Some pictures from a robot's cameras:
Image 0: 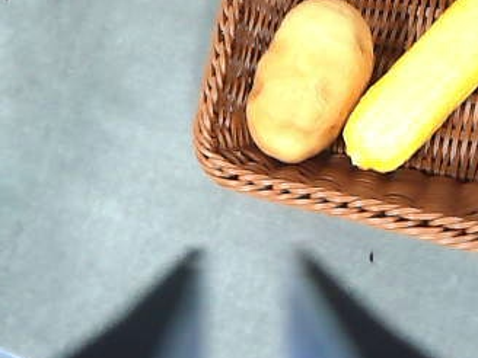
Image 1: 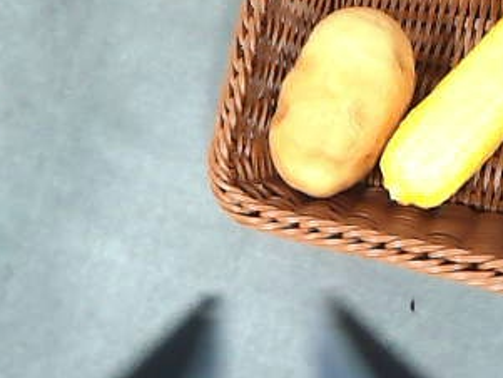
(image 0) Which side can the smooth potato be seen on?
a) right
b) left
a
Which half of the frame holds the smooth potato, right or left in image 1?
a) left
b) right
b
